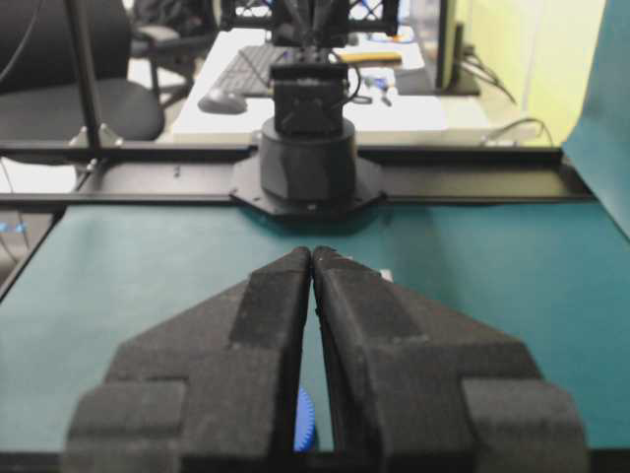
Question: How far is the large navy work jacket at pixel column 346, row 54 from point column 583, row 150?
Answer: No large navy work jacket in view, so I can't say.

Question: Who is nearer to the camera, point column 398, row 244 or point column 39, row 372?
Answer: Point column 39, row 372.

Question: Where in the image can you see an office chair?
Answer: column 58, row 85

Question: The white desk at pixel column 394, row 114 or point column 625, row 123: which one is farther away from the camera?
Answer: The white desk at pixel column 394, row 114.

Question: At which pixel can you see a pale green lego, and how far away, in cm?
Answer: There isn't a pale green lego in this view.

Question: Need to know the nearer one: point column 417, row 81 or point column 72, row 341.
Answer: Point column 72, row 341.

